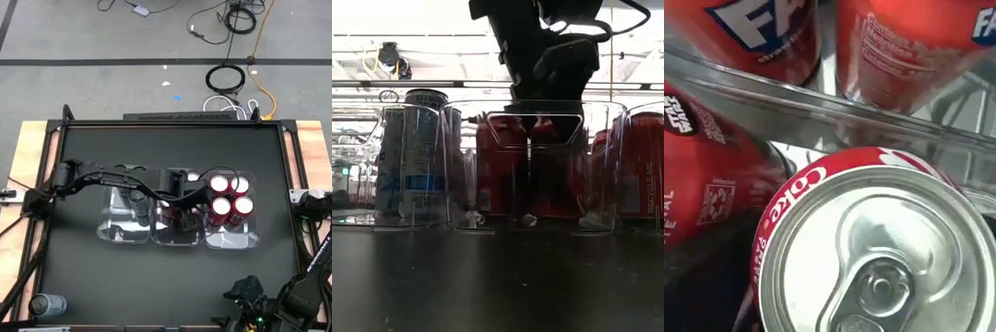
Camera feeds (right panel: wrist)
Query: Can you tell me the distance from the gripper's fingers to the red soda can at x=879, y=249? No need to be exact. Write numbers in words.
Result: four centimetres
